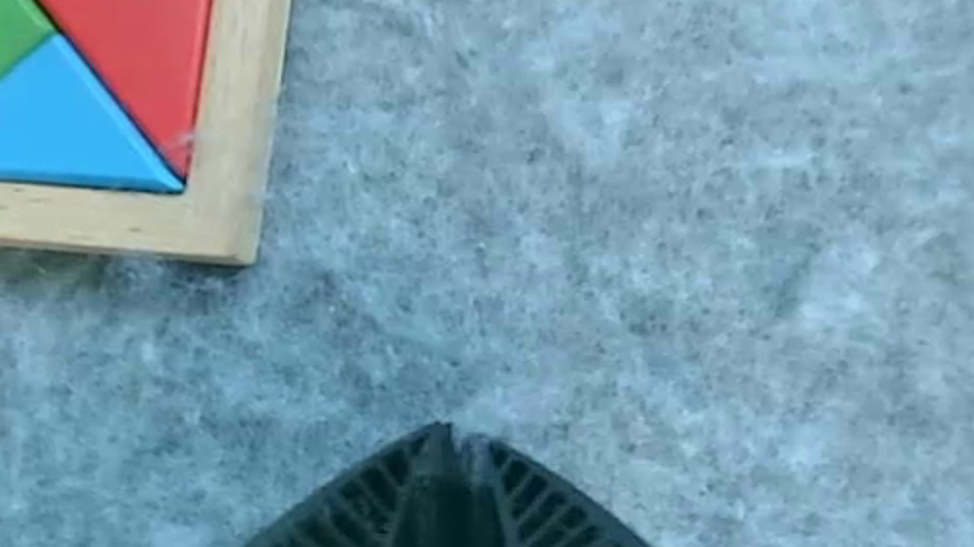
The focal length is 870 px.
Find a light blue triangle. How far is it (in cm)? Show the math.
Pixel: (47, 125)
Endpoints: (38, 181), (49, 40)
Span in the image = sqrt((49 - 38)^2 + (181 - 40)^2) = 141 px
Actual span: about 2.3 cm
Distance = focal length * actual span / span in the image = 870 * 2.3 / 141 = 14.2 cm
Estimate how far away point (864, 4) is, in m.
0.139
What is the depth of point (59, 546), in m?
0.137
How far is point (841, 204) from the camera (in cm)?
13.5
